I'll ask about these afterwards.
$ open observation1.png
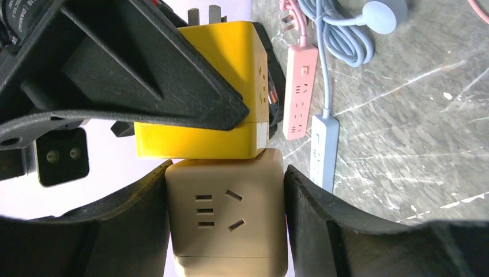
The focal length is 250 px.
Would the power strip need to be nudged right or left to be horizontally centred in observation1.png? left
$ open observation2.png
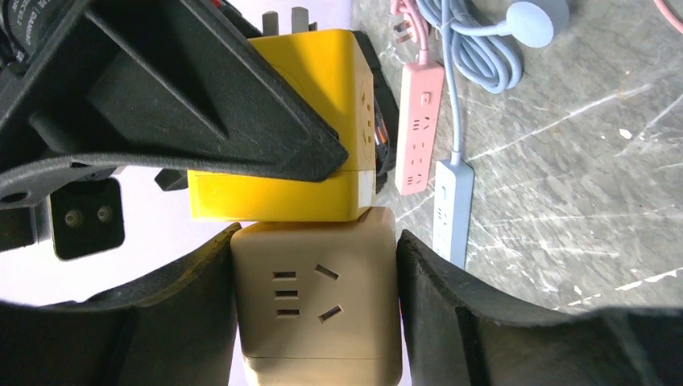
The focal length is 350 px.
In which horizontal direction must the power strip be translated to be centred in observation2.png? left
